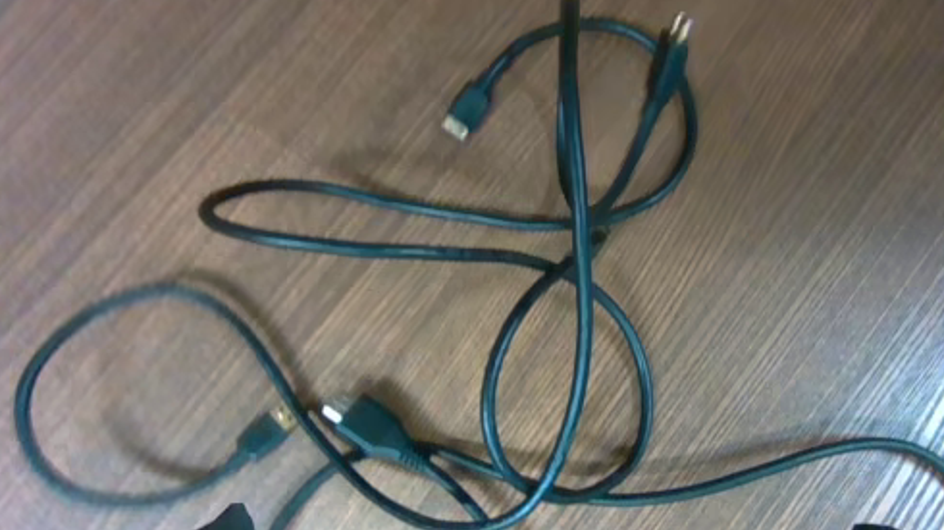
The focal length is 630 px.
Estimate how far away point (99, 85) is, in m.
0.330
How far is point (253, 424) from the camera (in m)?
0.292
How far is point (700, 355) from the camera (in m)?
0.297
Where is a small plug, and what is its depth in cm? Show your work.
Pixel: (368, 428)
Edge pixels: (359, 448), (393, 414)
Apparent span = √((393 - 359)² + (448 - 414)²) = 48 px
Actual span ≈ 2.1 cm
Distance from the camera = focal length × actual span / apparent span = 630 × 2.1 / 48 = 27.6 cm
